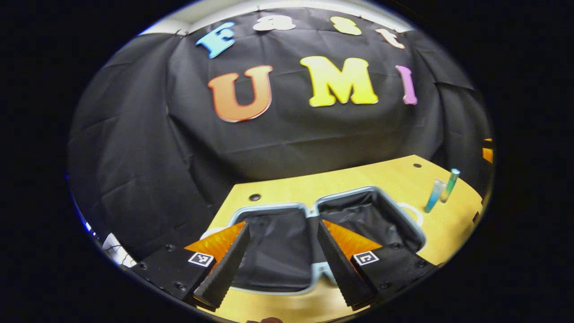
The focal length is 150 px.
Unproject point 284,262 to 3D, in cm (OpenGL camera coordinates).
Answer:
(-0.3, -20.6, -20.1)

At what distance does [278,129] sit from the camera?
0.604 m

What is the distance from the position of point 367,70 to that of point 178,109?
969mm

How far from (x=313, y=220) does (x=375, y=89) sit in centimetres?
70.8

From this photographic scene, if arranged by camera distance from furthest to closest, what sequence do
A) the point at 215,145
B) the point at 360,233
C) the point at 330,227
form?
the point at 215,145 → the point at 360,233 → the point at 330,227

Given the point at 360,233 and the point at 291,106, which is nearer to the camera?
the point at 360,233

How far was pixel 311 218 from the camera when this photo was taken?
0.302 meters

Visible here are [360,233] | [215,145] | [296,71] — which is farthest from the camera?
[215,145]

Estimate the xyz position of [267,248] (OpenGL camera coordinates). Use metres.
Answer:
(-0.039, -0.199, -0.240)

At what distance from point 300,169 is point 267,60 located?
61.8 cm

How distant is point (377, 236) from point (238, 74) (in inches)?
32.86

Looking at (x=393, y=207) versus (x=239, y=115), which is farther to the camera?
(x=239, y=115)

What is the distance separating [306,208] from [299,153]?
1.160 ft

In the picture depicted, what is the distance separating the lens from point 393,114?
549 mm

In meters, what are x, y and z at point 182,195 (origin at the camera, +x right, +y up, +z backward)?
(-0.523, -0.186, -0.559)

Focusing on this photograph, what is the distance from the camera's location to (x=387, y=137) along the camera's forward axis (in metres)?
0.603

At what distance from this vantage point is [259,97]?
21.77 inches

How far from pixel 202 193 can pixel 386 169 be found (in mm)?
950

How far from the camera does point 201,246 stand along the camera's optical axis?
7.6cm

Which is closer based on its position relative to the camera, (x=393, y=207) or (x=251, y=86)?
(x=393, y=207)

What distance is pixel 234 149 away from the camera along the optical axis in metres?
0.631

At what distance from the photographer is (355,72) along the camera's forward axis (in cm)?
48.0

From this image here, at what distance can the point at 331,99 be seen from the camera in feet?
1.782
